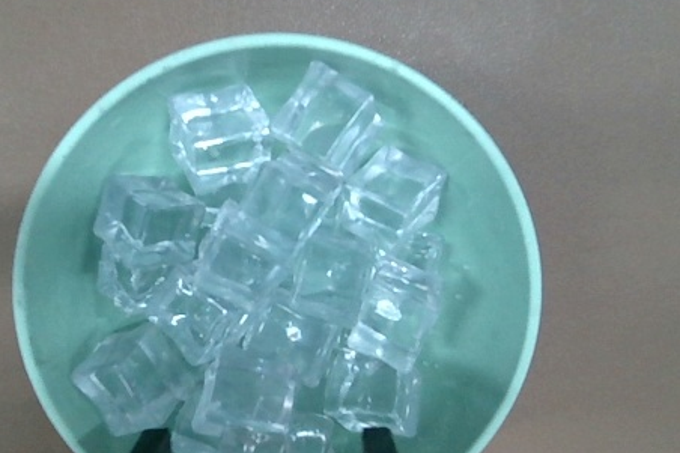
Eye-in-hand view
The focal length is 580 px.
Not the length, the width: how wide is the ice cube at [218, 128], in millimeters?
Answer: The ice cube at [218, 128]: about 27 mm.
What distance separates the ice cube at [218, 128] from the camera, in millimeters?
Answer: It's 156 mm away.
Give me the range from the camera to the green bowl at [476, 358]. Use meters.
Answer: The camera is 0.160 m from the green bowl at [476, 358].
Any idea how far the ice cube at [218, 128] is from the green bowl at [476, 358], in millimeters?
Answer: I get 94 mm.
